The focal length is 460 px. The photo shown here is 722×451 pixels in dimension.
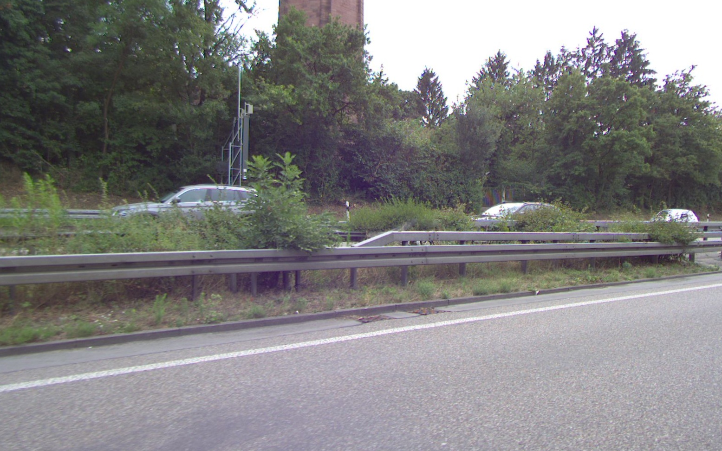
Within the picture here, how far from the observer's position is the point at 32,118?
2068cm

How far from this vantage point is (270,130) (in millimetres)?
26726

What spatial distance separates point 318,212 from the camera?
23.8ft

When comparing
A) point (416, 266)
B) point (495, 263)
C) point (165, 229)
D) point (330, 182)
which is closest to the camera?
point (165, 229)

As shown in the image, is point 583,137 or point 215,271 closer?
point 215,271

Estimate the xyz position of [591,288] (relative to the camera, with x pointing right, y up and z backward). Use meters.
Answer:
(4.38, -1.15, -8.63)

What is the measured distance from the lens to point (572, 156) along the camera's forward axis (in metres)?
37.0

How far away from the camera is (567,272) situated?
9580 millimetres

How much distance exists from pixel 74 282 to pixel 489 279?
6.50m

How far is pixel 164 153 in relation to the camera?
20.9 meters

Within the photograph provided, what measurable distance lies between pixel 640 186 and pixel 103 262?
47.7 m

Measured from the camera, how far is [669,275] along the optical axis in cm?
1063

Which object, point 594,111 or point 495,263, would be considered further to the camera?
point 594,111

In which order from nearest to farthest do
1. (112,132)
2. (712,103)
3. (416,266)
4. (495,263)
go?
(416,266)
(495,263)
(112,132)
(712,103)

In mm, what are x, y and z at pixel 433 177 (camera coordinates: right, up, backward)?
(4669, 2986, -29234)

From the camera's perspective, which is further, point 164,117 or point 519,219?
point 164,117

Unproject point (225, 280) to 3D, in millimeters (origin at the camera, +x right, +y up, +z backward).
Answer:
(-2031, -798, -6952)

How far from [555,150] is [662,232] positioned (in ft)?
98.5

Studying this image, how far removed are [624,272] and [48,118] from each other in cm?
2271

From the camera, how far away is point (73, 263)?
534 cm

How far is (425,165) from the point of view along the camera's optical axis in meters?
29.1

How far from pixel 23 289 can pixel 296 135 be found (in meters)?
20.4

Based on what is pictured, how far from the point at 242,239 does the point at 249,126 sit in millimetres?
19314
